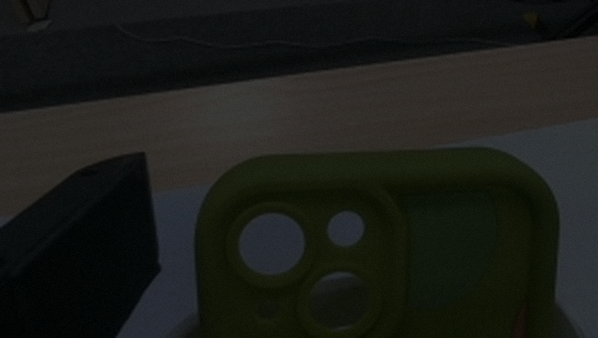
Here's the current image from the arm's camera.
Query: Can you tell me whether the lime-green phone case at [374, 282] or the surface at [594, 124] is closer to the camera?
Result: Closer: the lime-green phone case at [374, 282]
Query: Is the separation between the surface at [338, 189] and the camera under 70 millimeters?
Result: No
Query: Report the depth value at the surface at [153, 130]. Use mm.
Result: It's roughly 313 millimeters from the lens.
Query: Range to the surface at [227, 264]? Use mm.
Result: The surface at [227, 264] sits about 100 millimeters away.
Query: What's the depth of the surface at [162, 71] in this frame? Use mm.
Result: The surface at [162, 71] sits about 1312 millimeters away.
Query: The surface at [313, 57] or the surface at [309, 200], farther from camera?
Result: The surface at [313, 57], by depth.
